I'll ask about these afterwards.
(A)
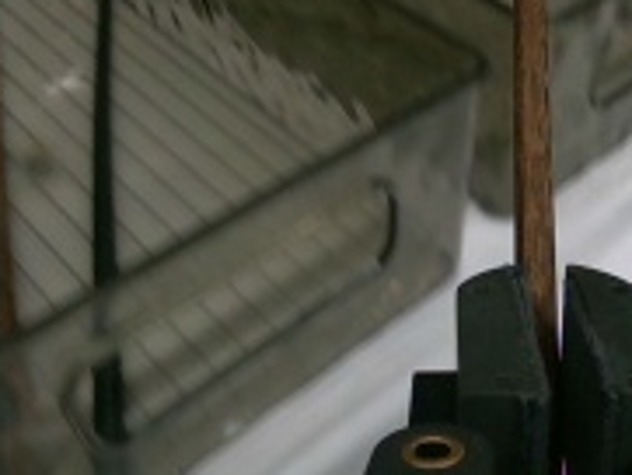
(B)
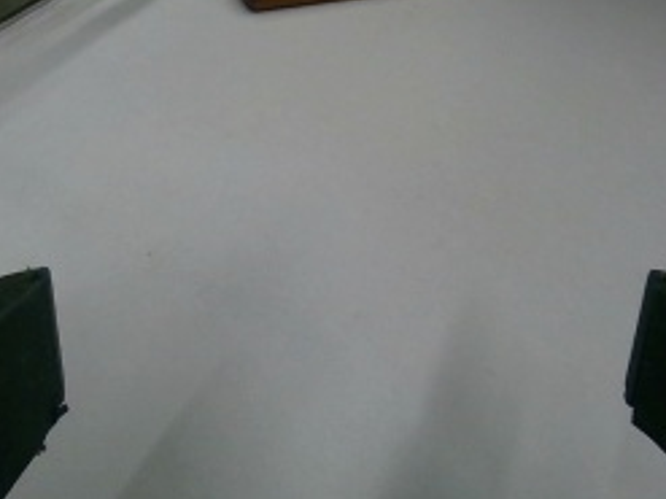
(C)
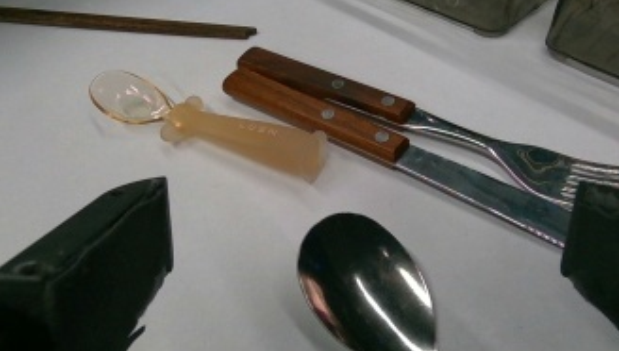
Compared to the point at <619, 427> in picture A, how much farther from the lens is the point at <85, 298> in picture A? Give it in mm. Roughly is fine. 72 mm
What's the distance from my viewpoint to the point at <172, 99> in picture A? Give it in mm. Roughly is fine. 302 mm
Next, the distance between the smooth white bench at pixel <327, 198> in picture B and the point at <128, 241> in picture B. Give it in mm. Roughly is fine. 58 mm
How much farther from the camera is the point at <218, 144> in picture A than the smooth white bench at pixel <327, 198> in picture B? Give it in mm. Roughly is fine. 110 mm
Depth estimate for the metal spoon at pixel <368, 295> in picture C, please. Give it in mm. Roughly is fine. 121 mm
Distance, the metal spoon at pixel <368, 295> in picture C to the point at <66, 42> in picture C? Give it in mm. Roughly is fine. 268 mm
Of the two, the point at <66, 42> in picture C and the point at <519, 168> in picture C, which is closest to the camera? the point at <519, 168> in picture C
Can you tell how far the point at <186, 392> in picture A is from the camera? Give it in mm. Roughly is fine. 179 mm
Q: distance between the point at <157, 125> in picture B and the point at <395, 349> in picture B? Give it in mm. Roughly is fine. 101 mm
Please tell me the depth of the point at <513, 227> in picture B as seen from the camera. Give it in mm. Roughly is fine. 180 mm
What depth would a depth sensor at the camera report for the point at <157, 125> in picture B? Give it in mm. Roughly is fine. 181 mm
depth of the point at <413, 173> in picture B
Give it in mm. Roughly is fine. 187 mm
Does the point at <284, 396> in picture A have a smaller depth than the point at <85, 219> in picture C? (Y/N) N
